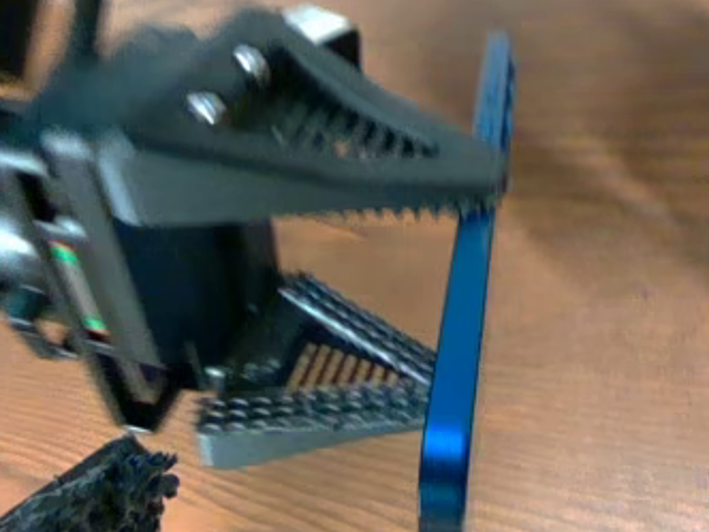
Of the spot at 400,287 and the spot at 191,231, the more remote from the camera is the spot at 400,287.
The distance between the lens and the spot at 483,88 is 188 mm.
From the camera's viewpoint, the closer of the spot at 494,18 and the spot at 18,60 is the spot at 18,60.
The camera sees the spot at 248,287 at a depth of 216 mm.
